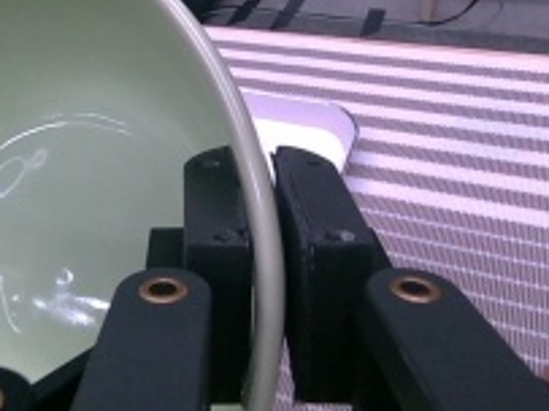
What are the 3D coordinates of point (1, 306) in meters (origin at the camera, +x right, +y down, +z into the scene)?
(-0.073, 0.027, 0.151)

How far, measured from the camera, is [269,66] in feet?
1.419

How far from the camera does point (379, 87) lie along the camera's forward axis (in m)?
0.403

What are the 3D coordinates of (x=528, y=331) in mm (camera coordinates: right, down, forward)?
(110, 54, 276)

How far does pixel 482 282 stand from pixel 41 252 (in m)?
0.215

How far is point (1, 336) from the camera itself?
0.153 meters

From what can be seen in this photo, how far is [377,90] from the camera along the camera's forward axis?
15.81 inches

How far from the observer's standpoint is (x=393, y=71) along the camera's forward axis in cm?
41.4

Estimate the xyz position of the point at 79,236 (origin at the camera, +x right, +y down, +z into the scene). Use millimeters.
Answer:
(-50, 8, 147)

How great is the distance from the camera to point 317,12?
1.754 m

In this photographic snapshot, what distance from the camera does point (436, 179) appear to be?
0.342 metres

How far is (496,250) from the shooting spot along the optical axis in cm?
30.6

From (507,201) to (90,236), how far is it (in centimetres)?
24.7

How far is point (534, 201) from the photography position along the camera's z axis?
0.326 m

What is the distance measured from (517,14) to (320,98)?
151.9cm

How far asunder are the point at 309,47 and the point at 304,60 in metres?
0.019

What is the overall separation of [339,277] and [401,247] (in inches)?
9.58
